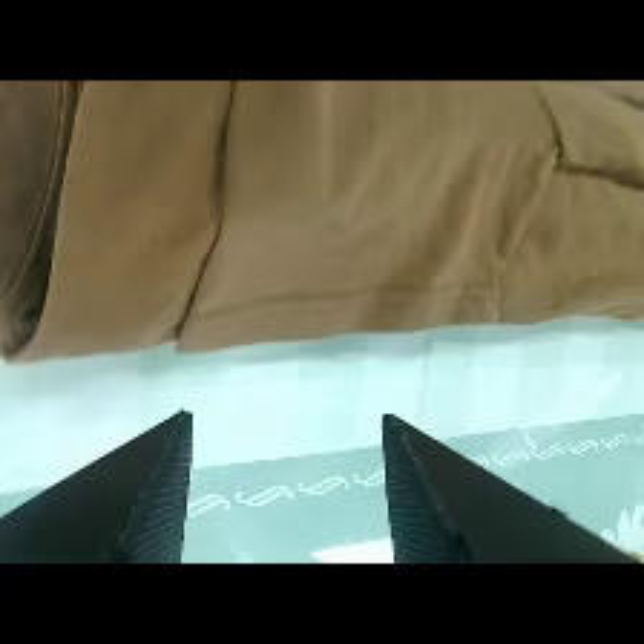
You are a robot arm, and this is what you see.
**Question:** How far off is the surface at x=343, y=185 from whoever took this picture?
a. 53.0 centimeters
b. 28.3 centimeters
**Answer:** b

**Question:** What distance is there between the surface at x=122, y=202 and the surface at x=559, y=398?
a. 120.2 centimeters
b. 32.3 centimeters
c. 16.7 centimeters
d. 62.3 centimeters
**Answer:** b

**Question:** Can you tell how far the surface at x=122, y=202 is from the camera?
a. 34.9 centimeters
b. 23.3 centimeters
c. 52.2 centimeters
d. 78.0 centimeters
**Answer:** b

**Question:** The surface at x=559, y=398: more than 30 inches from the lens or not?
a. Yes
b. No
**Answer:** b

